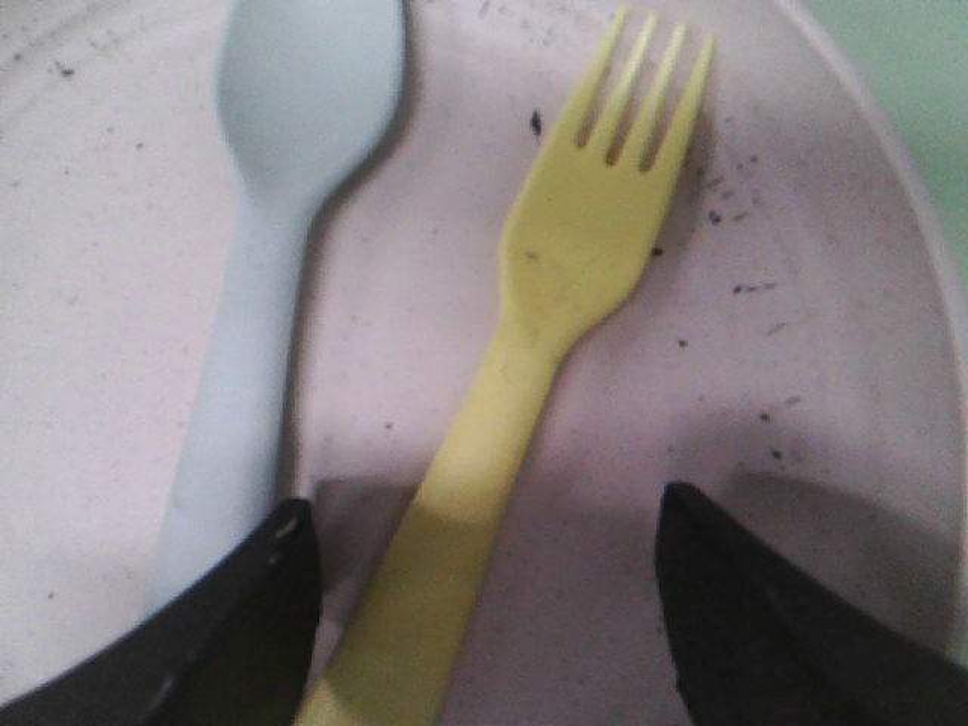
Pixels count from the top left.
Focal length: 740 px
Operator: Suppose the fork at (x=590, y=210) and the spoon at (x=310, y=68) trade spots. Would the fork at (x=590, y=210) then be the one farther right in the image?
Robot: No
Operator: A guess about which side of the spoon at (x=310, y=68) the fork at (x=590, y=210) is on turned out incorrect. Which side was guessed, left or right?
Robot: Left
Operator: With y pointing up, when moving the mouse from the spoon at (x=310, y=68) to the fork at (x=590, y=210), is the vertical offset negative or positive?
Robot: Negative
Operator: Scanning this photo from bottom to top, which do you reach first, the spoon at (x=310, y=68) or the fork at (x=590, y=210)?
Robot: The fork
